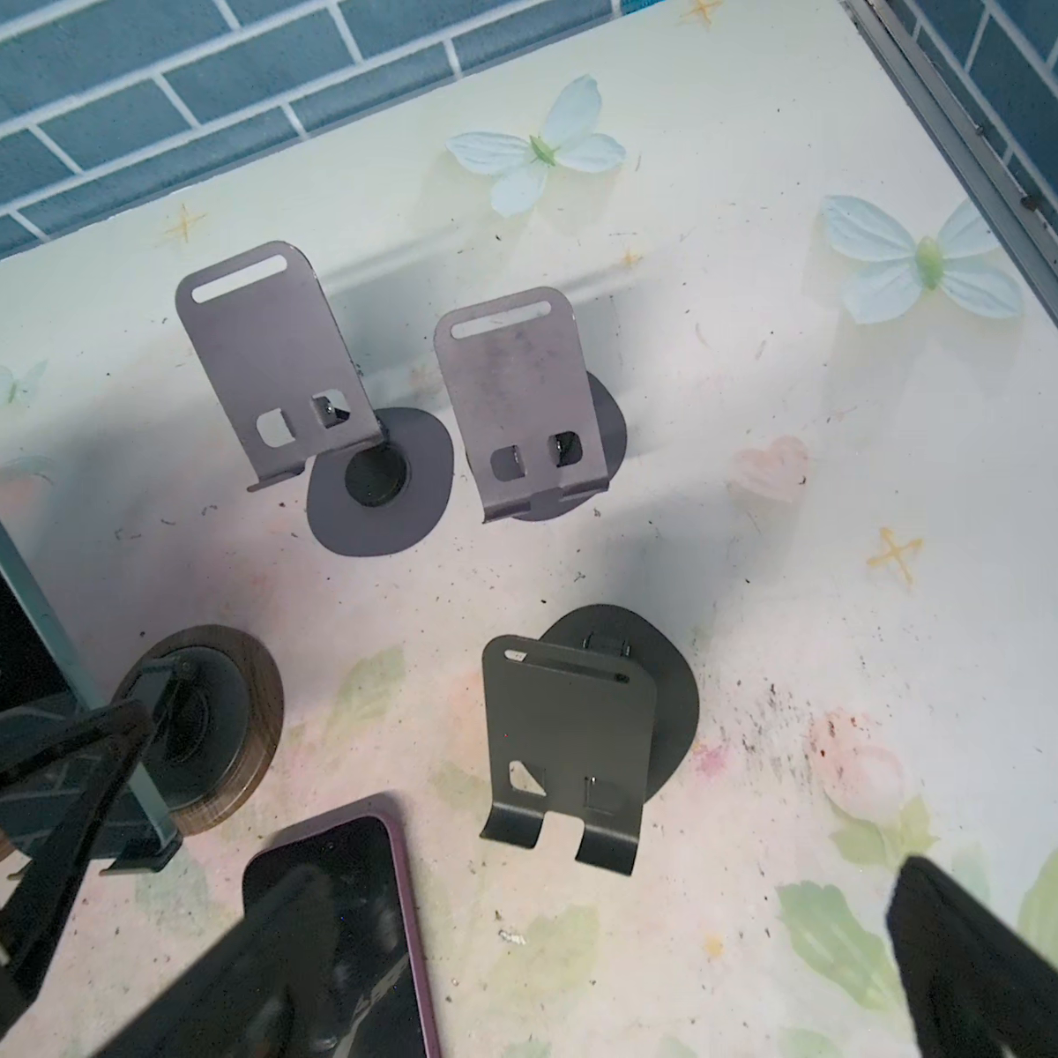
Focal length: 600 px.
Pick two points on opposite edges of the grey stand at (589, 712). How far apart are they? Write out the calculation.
Real size ≈ 10.5 cm
Endpoints: (588, 863), (591, 605)
Apparent size = √((591 - 588)² + (863 - 605)²) = 258 px
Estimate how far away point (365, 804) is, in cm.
27.4
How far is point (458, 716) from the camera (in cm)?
28.0
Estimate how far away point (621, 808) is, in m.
0.219
